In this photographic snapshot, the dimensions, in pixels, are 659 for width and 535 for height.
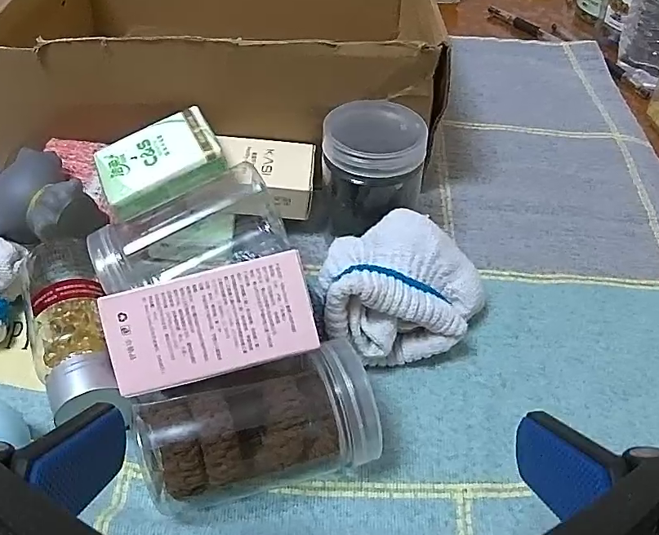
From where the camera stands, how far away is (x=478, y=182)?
390 millimetres

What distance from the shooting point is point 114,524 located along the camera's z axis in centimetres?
22.8

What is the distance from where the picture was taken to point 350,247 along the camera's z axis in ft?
0.930

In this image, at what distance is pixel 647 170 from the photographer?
1.333ft

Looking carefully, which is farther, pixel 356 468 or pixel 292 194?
pixel 292 194

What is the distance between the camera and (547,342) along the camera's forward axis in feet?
0.988

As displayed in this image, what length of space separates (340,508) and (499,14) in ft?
1.769

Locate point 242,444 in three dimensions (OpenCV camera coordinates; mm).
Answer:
(-33, 67, 223)

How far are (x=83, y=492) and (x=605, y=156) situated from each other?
42.0cm

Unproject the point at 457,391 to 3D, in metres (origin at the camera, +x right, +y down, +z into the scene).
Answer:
(0.061, 0.059, 0.280)

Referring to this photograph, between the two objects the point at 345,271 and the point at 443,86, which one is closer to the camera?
the point at 345,271

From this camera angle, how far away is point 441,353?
0.926ft

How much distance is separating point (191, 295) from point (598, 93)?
1.387 feet

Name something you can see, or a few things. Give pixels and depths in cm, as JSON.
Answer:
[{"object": "plain brown cardboard box", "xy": [213, 80], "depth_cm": 31.8}, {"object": "flat carton", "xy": [208, 321], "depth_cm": 22.2}, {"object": "rolled white knit socks", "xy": [401, 292], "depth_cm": 26.4}]

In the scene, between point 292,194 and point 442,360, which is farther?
point 292,194

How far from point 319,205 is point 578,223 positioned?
6.50 inches

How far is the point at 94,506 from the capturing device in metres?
0.233

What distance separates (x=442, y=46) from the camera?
1.012 feet
